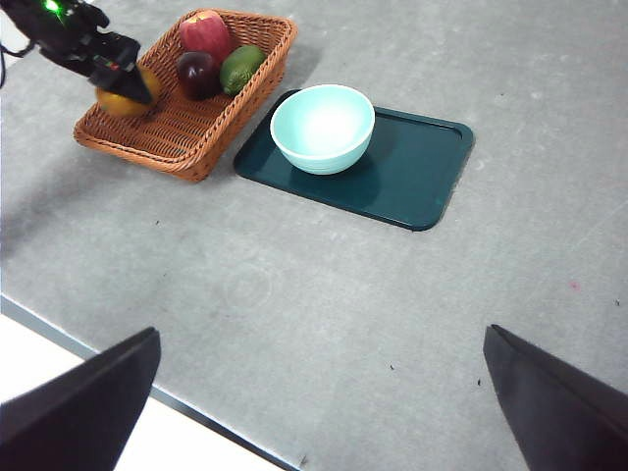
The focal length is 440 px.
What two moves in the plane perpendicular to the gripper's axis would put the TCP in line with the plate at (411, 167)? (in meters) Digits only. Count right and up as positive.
(0.105, -0.042)
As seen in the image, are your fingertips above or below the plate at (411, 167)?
below
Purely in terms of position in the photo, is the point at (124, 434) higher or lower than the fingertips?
lower
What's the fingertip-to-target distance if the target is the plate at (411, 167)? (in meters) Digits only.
0.423
